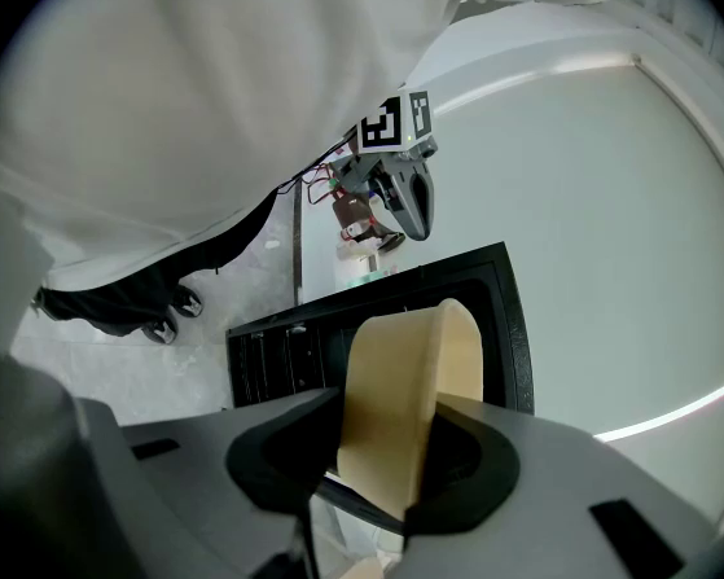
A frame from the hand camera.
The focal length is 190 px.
Q: depth check: the container at (409, 380) vs the open fridge at (288, 341), which is farther
Tell me briefly.
A: Farther: the open fridge
Q: need distance the container at (409, 380) to pixel (372, 241)
Tell me briefly.
A: Best guess: 94.3 cm.
Q: Can you estimate how far pixel (523, 273) is from the open fridge at (288, 341)? Tell me briefly.
A: ~88.3 cm
Q: distance camera pixel (362, 420)
Tell me briefly.
A: Approximately 8.4 cm.
